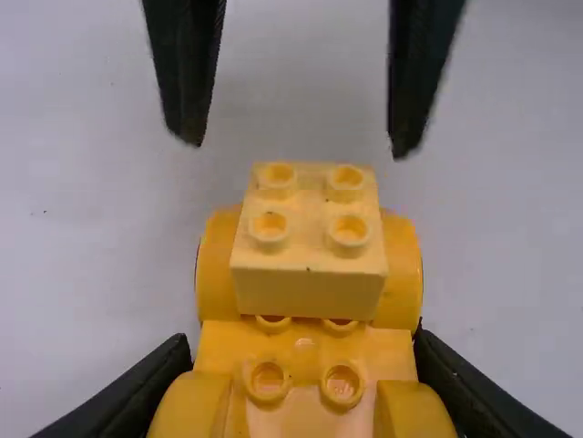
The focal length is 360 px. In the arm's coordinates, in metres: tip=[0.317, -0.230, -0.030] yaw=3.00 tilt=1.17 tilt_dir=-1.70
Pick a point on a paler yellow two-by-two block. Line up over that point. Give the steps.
Paler yellow two-by-two block: pixel (308, 242)
Spot straight below the gripper: (301, 351)
Offset right in the image ≈ 0.002 m
Offset up in the image ≈ 0.011 m
Image right, in the arm's axes = (cos(yaw), sin(yaw)) = (cos(3.00), sin(3.00)) = (-0.990, 0.141)
Image up, in the arm's axes = (-sin(yaw), cos(yaw)) = (-0.141, -0.990)
Move = offset right × image right + offset up × image up = 0.002 × (-0.990, 0.141) + 0.011 × (-0.141, -0.990) = (-0.004, -0.011) m
New position = tip + move = (0.317, -0.230) + (-0.004, -0.011) = (0.313, -0.241) m
Length of the move = √((-0.004)² + (-0.011)²) = 0.012 m
Already lined up (within 0.02 m)? 0.012 < 0.02, so yes
